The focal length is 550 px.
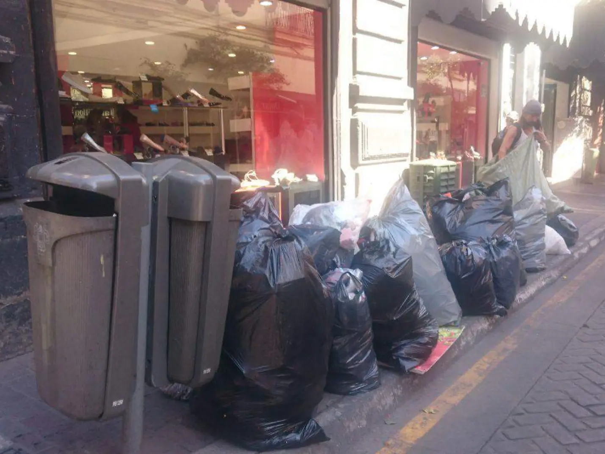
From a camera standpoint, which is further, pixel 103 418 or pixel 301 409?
pixel 301 409

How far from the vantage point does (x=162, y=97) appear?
19.8 ft

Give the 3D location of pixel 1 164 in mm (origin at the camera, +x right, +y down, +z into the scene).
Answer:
(-1797, -372, 3294)

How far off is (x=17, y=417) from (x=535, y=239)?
4894 millimetres

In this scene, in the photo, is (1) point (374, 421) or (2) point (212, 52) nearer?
(1) point (374, 421)

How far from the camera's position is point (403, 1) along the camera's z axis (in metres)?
6.92

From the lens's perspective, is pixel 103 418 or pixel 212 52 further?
pixel 212 52

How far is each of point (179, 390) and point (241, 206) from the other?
1031mm

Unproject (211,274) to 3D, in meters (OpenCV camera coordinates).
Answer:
(-0.35, 0.19, 2.14)

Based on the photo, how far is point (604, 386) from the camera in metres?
3.34

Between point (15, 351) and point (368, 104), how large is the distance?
15.2 ft

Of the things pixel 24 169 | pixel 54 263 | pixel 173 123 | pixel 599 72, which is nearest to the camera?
pixel 54 263

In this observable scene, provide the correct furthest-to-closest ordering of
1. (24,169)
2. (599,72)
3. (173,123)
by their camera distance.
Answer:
(599,72)
(173,123)
(24,169)

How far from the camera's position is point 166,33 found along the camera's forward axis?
5.97m

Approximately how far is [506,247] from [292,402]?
8.96 ft

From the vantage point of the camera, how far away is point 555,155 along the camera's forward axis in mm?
13815

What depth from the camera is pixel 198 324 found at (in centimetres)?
219

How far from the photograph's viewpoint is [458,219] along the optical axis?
4.87 metres

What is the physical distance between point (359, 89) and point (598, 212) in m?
5.86

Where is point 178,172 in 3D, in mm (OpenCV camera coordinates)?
(-467, -204, 2073)

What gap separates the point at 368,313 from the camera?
3.06 metres

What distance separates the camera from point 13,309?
3343 millimetres

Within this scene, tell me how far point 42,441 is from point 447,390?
227 cm
